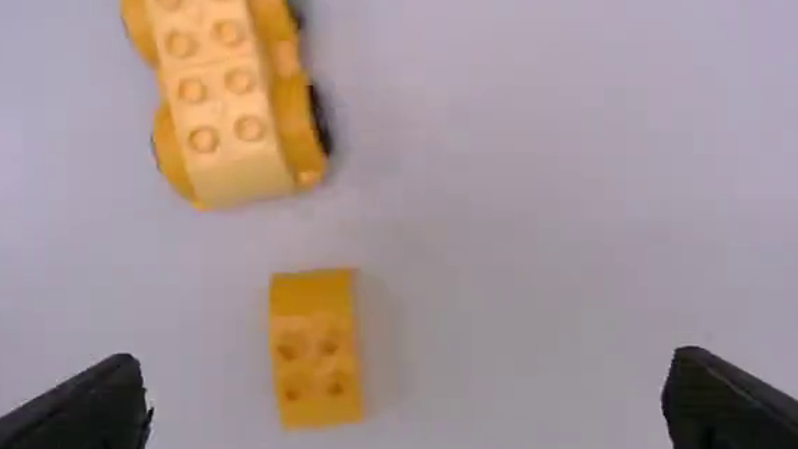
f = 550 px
[request] how far ahead along the gripper direction is the studded yellow plastic block at [310, 304]
[A] 18.1 centimetres
[B] 2.0 centimetres
[C] 8.7 centimetres
[D] 4.2 centimetres
[reply] [C]
[request] left or right for the studded yellow plastic block at [310, 304]
[A] left
[B] right
[reply] [A]
